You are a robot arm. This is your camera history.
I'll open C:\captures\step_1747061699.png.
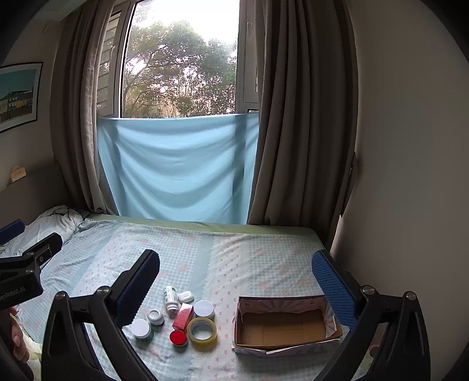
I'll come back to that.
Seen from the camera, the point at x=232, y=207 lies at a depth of 126.9 cm.
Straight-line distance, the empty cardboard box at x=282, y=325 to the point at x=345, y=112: 101.7 cm.
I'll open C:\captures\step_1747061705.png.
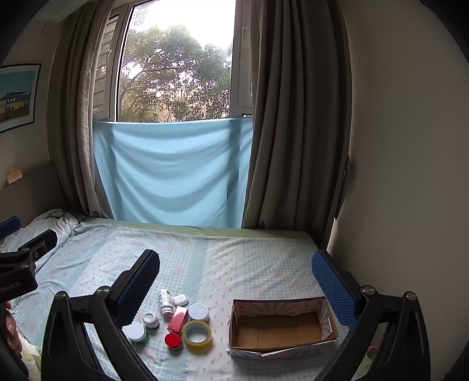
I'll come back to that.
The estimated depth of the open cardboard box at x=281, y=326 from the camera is 49.1 cm.
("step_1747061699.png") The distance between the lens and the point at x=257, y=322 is 50.6 cm.
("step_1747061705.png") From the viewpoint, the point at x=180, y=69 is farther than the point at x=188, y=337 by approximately 46.4 cm.
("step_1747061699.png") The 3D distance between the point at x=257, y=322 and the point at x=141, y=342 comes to 40.4 cm.
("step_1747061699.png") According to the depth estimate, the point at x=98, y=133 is 100.8 cm from the camera.
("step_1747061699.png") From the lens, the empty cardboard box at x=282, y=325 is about 49.0 cm away.
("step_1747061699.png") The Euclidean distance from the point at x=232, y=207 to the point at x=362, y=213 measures 84.9 cm.
